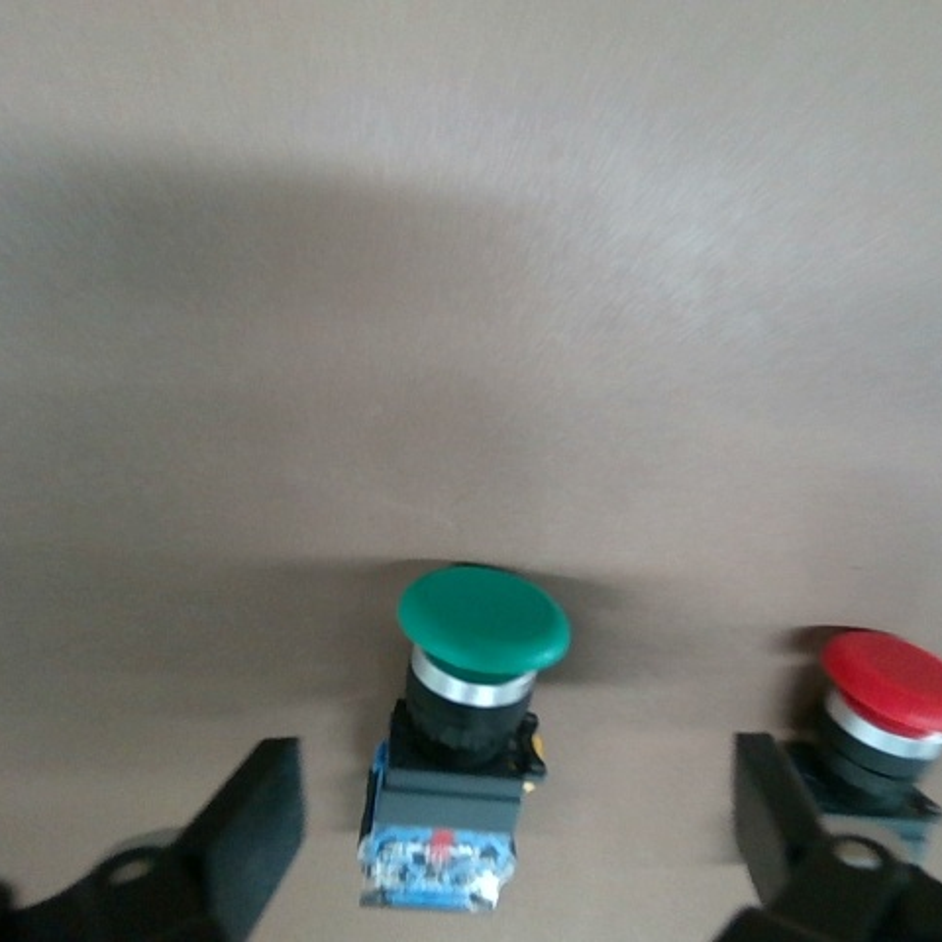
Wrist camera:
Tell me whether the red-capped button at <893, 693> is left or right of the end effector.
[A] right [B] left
A
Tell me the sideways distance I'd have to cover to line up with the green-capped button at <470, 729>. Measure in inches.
0.4 in to the left
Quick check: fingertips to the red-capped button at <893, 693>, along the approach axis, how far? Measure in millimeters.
17 mm
